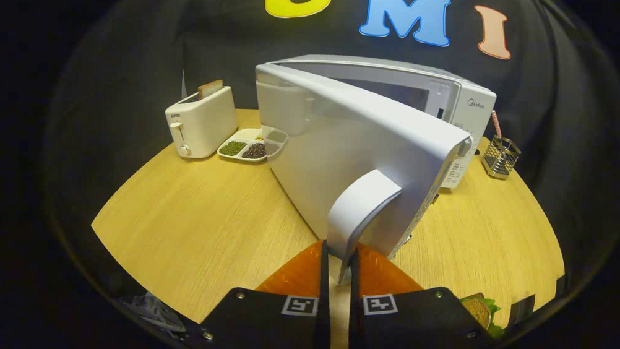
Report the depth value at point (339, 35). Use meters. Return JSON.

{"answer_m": 0.565}

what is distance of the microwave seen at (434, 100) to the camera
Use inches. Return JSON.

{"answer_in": 10.3}

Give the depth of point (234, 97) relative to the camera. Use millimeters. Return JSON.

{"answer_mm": 810}

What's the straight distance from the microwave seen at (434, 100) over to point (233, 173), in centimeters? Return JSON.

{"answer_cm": 43.4}

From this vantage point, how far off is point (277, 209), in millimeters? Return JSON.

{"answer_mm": 348}

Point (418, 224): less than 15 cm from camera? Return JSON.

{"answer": false}

